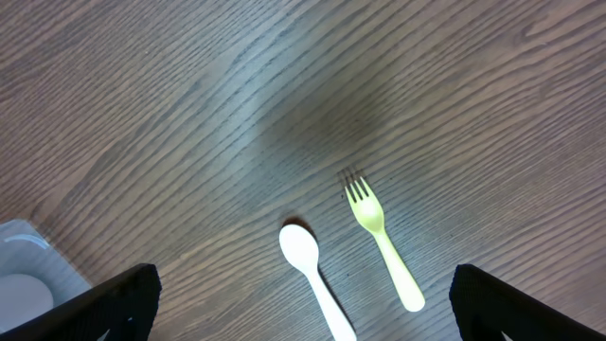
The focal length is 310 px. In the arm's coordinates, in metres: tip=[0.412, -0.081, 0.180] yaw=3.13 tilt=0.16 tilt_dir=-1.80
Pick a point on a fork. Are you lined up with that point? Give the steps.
Fork: pixel (366, 208)
Going straight down, the gripper lands at: (294, 152)
Offset right in the picture ≈ 0.067 m
Offset up in the picture ≈ -0.051 m
Picture right, in the arm's axes = (cos(yaw), sin(yaw)) = (cos(3.13), sin(3.13)) = (-1.000, 0.012)
Picture up, in the arm's axes = (-sin(yaw), cos(yaw)) = (-0.012, -1.000)
Move = offset right × picture right + offset up × picture up = 0.067 × (-1.000, 0.012) + (-0.051) × (-0.012, -1.000) = (-0.066, 0.052) m
Goal = tip + move = (0.412, -0.081) + (-0.066, 0.052) = (0.346, -0.029) m
Distance to move = √((-0.066)² + 0.052²) = 0.084 m
Lined up (within 0.02 m)? 0.084 ≥ 0.02, so no
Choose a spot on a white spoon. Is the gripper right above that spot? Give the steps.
White spoon: pixel (297, 242)
Going straight down, the gripper lands at: (294, 152)
Offset right in the picture ≈ 0.004 m
Offset up in the picture ≈ -0.086 m
Picture right, in the arm's axes = (cos(yaw), sin(yaw)) = (cos(3.13), sin(3.13)) = (-1.000, 0.012)
Picture up, in the arm's axes = (-sin(yaw), cos(yaw)) = (-0.012, -1.000)
Move = offset right × picture right + offset up × picture up = 0.004 × (-1.000, 0.012) + (-0.086) × (-0.012, -1.000) = (-0.003, 0.086) m
Goal = tip + move = (0.412, -0.081) + (-0.003, 0.086) = (0.409, 0.005) m
Distance to move = √((-0.003)² + 0.086²) = 0.086 m
Lined up (within 0.02 m)? 0.086 ≥ 0.02, so no
